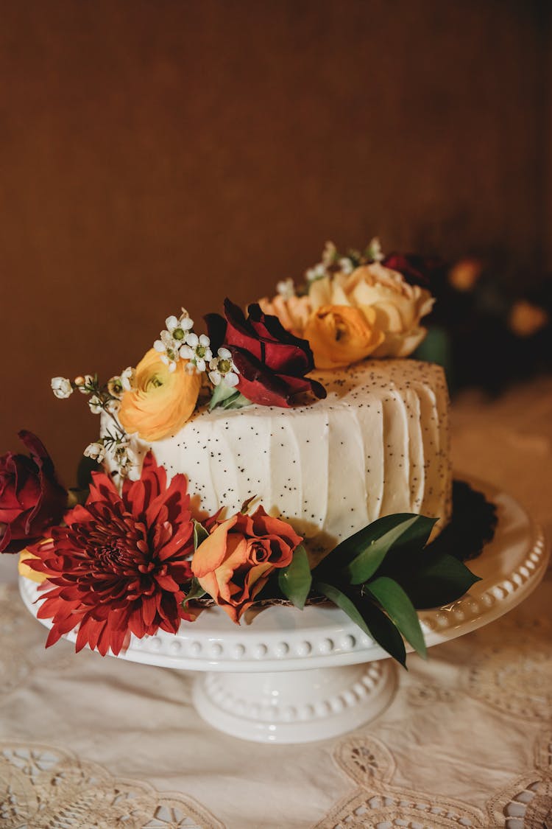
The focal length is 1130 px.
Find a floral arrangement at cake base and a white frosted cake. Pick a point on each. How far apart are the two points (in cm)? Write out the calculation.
Floral arrangement at cake base: at (221, 567), depth: about 55.4 cm
White frosted cake: at (324, 451), depth: about 60.0 cm
Gap across the image: about 7.6 cm
Depth gap = 60.0 - 55.4 = 4.6 cm
Total distance = sqrt(gap across the image^2 + depth gap^2) = sqrt(7.6^2 + 4.6^2) = 8.9 cm
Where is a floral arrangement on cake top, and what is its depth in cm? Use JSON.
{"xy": [263, 348], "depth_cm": 59.0}
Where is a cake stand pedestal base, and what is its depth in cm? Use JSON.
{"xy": [294, 701], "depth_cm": 64.9}
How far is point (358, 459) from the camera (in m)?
0.610
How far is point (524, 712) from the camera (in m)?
0.647
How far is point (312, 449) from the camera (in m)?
0.598
